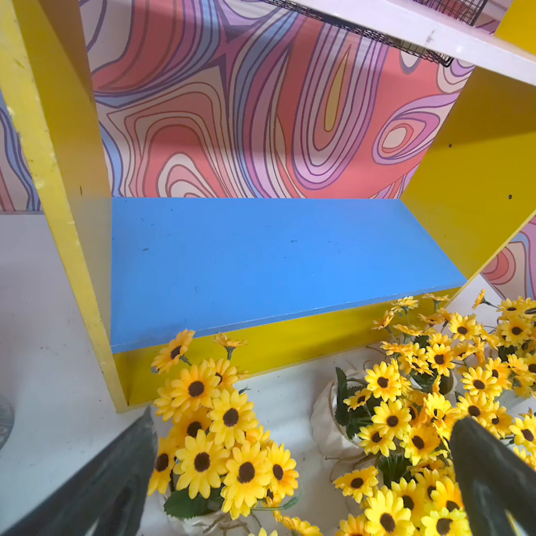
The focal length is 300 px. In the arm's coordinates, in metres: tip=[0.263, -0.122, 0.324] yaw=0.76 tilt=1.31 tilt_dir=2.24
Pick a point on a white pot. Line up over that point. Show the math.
White pot: pixel (331, 438)
Where the gripper would land: (226, 529)
Error right in the image ≈ 0.121 m
Error up in the image ≈ 0.097 m
Image right, in the arm's axes = (cos(yaw), sin(yaw)) = (cos(0.76), sin(0.76)) = (0.725, 0.689)
Image up, in the arm's axes = (-sin(yaw), cos(yaw)) = (-0.689, 0.725)
Move = error right · image right + error up · image up = 0.121 · (0.725, 0.689) + 0.097 · (-0.689, 0.725) = (0.021, 0.154) m
Goal = tip + move = (0.263, -0.122) + (0.021, 0.154) = (0.284, 0.032) m
Length of the move = √(0.021² + 0.154²) = 0.155 m
Already lined up (within 0.02 m)? 0.155 ≥ 0.02, so no
